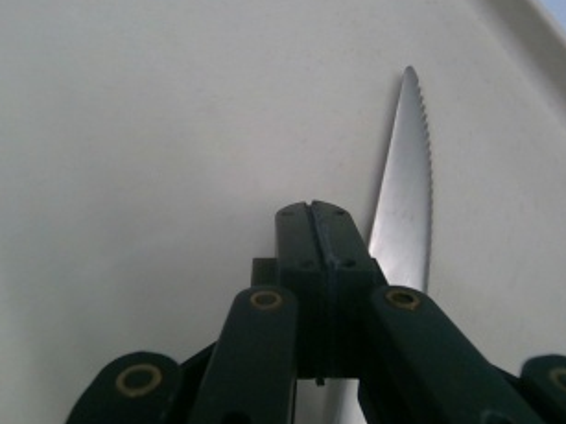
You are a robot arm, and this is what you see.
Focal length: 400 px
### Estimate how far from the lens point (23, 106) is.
126 mm

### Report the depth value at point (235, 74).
126 mm

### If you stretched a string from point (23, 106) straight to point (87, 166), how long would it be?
32 mm

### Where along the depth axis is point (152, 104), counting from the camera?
124 mm

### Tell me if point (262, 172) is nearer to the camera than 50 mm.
No

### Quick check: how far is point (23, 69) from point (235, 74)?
71 mm

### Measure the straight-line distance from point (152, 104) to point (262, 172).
42 mm

